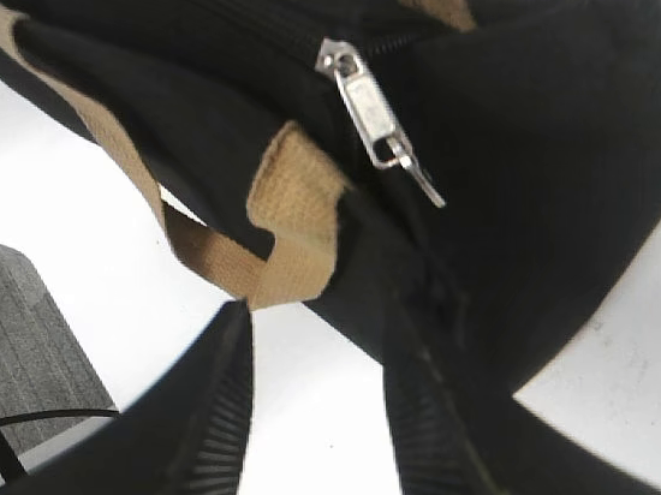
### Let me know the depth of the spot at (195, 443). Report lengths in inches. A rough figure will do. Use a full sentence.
Looking through the camera, the spot at (195, 443) is about 3 inches away.

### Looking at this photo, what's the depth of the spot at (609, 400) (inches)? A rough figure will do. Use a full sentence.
The estimated depth of the spot at (609, 400) from the camera is 10 inches.

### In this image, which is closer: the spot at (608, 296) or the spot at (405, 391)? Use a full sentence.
The nearer to the camera, of the spot at (608, 296) and the spot at (405, 391), is the spot at (405, 391).

